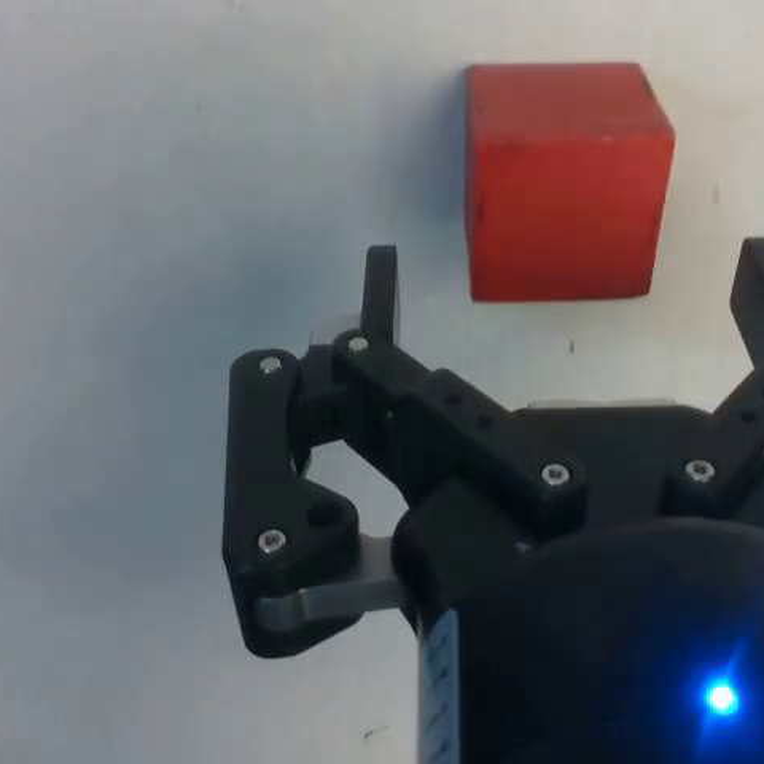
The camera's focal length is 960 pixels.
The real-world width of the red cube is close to 4.9cm.
